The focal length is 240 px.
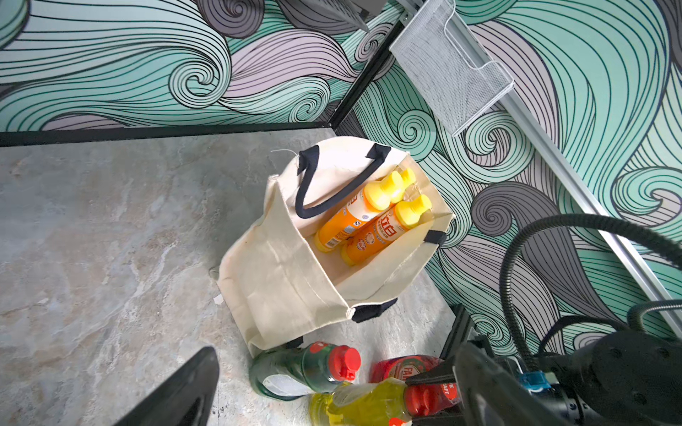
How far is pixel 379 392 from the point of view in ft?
1.024

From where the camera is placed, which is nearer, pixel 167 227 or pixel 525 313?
pixel 167 227

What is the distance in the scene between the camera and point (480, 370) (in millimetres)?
79

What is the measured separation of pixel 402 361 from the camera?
44.9cm

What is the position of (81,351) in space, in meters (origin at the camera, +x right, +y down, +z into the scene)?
(-0.299, 0.146, 0.278)

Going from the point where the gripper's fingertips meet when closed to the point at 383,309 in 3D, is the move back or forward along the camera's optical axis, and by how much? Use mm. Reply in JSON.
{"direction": "forward", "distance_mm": 171}

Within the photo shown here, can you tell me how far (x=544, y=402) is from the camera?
0.241m

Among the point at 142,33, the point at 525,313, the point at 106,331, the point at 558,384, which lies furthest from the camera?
the point at 525,313

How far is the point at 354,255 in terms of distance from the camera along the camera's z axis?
21.48 inches

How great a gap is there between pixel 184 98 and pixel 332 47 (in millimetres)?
369

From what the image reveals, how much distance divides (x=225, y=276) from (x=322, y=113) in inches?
24.82

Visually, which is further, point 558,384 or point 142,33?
point 142,33

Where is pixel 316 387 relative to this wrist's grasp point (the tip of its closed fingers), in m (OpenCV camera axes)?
(-0.022, 0.121, 0.163)

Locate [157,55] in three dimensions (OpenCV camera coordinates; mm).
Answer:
(-292, -247, 388)

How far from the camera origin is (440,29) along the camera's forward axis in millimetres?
564

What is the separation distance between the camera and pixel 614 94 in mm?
476

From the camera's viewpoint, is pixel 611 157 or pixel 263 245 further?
pixel 611 157

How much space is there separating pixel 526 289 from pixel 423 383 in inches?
22.70

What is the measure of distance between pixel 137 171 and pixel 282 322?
34.9cm

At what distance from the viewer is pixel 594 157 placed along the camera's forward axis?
51.7 cm

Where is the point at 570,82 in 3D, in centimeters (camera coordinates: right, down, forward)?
(49.9, -26.9, 50.8)

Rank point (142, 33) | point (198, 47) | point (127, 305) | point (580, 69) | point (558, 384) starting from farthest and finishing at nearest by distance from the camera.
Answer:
1. point (580, 69)
2. point (198, 47)
3. point (142, 33)
4. point (127, 305)
5. point (558, 384)

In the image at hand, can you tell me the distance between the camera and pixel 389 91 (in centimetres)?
74.9

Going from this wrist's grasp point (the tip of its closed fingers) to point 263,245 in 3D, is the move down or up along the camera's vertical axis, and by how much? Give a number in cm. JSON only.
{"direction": "up", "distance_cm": 2.1}

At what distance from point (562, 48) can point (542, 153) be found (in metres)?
0.202

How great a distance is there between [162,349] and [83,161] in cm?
29.5

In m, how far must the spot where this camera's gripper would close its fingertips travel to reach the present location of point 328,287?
0.128
